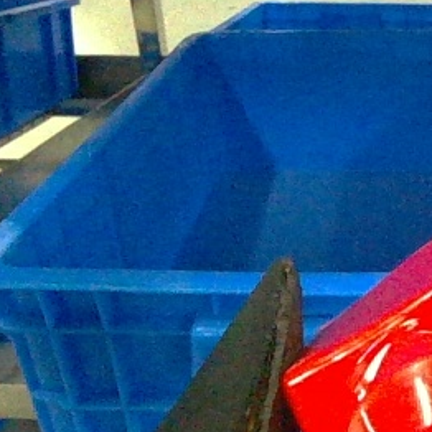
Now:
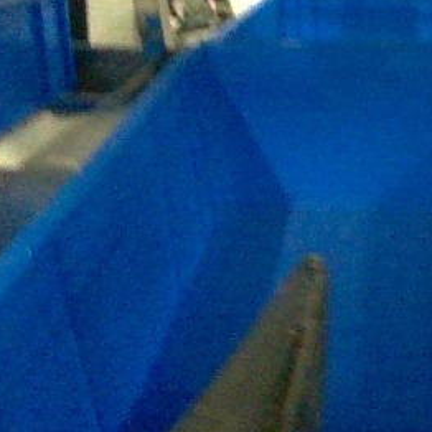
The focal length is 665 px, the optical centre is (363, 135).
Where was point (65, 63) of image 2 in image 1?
[69, 71]
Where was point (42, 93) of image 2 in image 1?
[50, 96]
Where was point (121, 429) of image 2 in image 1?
hidden
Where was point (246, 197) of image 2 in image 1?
[238, 164]
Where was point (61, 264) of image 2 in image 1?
[109, 170]
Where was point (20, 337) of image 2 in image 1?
[85, 211]
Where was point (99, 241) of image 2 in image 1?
[132, 163]
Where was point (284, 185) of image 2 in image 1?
[269, 155]
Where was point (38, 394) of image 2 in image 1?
[96, 257]
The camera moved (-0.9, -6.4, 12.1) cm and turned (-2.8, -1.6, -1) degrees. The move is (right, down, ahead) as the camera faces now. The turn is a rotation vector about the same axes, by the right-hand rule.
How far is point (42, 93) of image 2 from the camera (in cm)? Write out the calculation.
Match in image 1: (50, 96)
Lens distortion: small
Without the rotation = (50, 96) rotated by (2.8, 1.6, 1) degrees = (72, 59)
Shift in y = 59 - 93 = -34 px
Pixels from centre = 59 - 135 = -76 px
Depth = (focal length * move down - pixels from centre * move ahead) / shift = (665 * (-6.4) - (-76) * 12.1) / (-34) = (-4256 - (-919.6)) / (-34) = -3336.4 / (-34) = 98.1 cm
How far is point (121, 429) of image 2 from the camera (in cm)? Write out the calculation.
Match in image 1: hidden, so can't triangulate
Depth: about 38.0 cm
